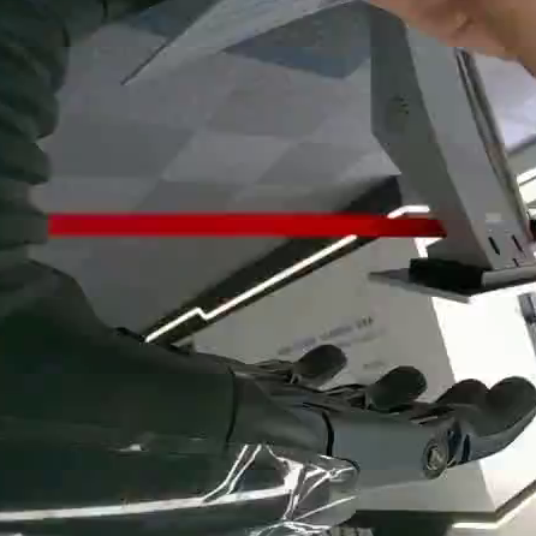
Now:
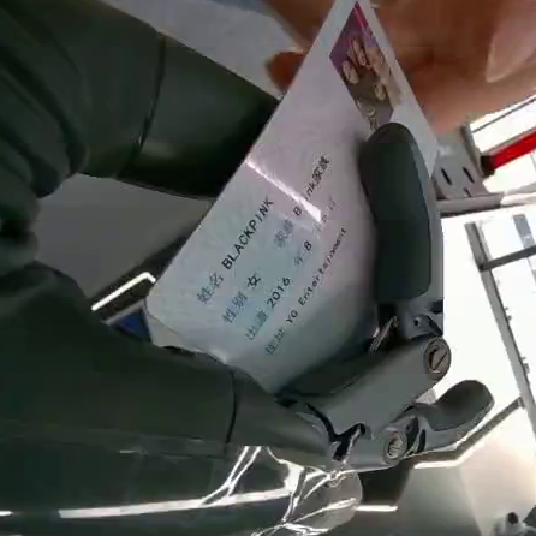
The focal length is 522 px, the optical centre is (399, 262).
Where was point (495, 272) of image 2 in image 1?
out of view
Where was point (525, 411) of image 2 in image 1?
out of view
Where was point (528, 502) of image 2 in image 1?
out of view
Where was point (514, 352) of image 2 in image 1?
out of view
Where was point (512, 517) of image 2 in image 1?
out of view
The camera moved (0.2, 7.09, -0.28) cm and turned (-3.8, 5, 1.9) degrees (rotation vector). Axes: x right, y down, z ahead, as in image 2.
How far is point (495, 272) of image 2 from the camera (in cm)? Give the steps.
In image 1: out of view, so can't triangulate
Estimated depth ~ 391.9 cm
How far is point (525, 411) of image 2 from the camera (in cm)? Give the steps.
In image 1: out of view, so can't triangulate
Estimated depth ~ 371.5 cm
